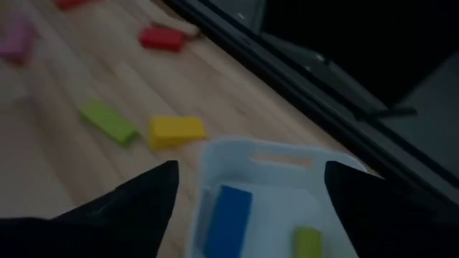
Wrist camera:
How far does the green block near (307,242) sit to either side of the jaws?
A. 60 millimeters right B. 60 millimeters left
A
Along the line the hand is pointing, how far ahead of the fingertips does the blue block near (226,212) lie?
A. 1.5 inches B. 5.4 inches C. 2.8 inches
C
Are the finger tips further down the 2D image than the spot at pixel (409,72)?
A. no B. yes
B
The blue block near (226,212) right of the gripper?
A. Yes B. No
B
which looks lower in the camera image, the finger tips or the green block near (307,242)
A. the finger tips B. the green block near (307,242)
B
